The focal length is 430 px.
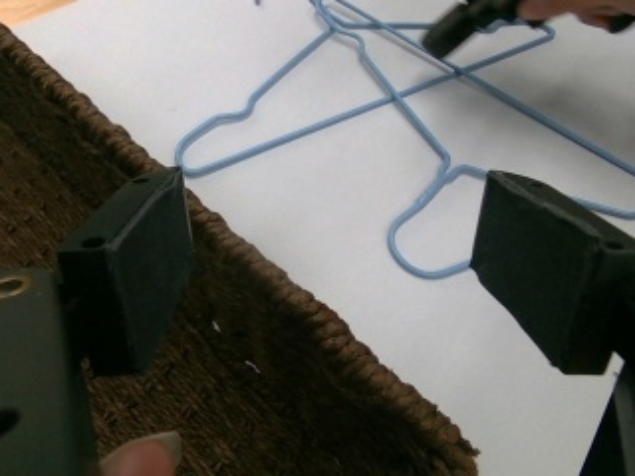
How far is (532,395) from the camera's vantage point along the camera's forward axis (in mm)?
237

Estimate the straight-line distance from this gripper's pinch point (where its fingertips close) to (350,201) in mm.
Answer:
189

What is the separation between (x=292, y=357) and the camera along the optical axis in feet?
0.484

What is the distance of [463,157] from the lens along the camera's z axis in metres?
0.330

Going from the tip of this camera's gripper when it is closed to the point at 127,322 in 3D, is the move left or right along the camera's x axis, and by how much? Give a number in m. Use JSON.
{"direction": "left", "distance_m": 0.037}

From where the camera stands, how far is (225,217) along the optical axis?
276mm

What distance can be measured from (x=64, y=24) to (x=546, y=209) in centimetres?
41.2

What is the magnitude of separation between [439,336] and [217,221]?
16.8 cm

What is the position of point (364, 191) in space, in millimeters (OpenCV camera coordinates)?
(32, -32, 301)

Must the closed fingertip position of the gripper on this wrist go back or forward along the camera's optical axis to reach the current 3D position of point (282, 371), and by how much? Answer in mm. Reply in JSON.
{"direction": "forward", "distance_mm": 62}

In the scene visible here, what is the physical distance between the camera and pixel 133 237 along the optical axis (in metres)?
0.080

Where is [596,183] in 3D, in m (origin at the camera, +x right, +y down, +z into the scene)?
(0.213, -0.042, 0.332)

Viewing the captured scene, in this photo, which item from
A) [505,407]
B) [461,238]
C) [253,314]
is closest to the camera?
[253,314]

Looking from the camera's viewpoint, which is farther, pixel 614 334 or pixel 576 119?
pixel 576 119

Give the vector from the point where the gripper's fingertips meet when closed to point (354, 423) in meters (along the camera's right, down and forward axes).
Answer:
(0.009, 0.066, 0.035)

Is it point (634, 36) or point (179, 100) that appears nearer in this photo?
point (179, 100)

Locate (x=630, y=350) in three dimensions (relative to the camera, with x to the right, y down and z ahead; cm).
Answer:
(5.5, 2.0, 7.6)

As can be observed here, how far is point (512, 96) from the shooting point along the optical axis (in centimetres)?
37.5

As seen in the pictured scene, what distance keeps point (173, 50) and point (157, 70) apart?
0.029 m

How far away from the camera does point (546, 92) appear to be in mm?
383

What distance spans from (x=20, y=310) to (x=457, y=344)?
228 mm

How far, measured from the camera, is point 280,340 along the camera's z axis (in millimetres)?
145

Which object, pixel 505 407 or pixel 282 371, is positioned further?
pixel 505 407

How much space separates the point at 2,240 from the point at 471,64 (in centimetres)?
38.7

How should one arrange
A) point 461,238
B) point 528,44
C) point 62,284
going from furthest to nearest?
point 528,44, point 461,238, point 62,284

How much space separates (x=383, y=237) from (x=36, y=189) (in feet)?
0.723

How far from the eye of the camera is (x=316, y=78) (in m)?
0.359
